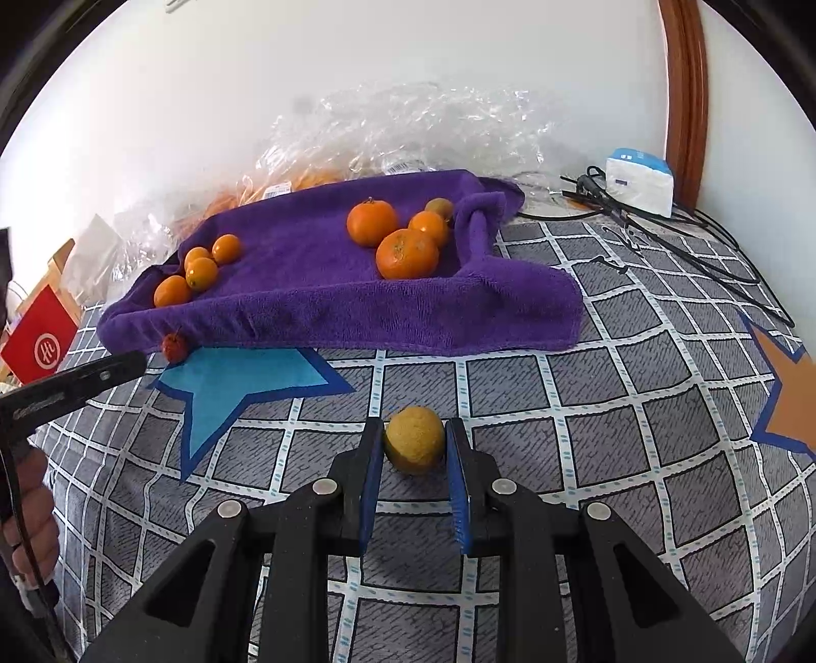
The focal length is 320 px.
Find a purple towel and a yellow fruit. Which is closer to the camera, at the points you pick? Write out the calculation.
Purple towel: pixel (327, 311), depth ≈ 16.5 cm
Yellow fruit: pixel (414, 439), depth ≈ 10.6 cm
Comparison: 10.6 < 16.5
Closer to the camera: yellow fruit
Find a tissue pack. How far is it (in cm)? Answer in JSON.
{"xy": [640, 186], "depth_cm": 26.0}
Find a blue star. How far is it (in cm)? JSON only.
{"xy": [240, 383], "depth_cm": 17.2}
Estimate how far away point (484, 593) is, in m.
0.09
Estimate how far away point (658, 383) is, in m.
0.12
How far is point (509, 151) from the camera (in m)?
0.33
